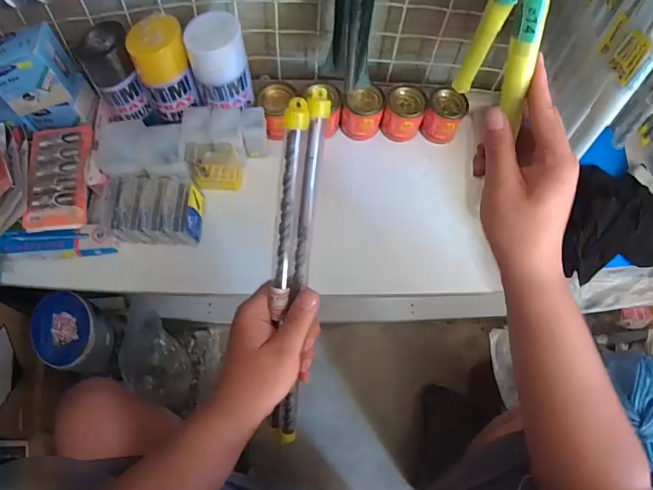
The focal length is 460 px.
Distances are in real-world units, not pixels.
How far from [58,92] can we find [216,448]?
0.463 meters

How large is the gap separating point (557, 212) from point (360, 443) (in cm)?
67.7

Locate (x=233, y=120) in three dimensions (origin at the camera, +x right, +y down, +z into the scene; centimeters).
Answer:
(-11.2, -14.4, 51.7)

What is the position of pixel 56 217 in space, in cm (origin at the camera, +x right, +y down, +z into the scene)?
(-35.8, -3.3, 52.8)

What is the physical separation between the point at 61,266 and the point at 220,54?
360mm

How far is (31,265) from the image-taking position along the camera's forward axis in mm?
549

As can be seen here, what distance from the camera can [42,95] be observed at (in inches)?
19.26

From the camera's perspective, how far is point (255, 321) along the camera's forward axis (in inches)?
15.37

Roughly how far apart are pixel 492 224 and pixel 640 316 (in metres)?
0.619

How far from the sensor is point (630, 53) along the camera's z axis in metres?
0.274

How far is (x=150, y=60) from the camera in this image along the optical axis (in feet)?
1.463

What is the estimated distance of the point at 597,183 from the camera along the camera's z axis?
49.5cm

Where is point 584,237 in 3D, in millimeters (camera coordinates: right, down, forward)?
(310, -7, 492)

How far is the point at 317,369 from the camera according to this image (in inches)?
34.88

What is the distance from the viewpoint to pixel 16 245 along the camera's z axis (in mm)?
539

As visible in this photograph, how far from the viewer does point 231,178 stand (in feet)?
1.957
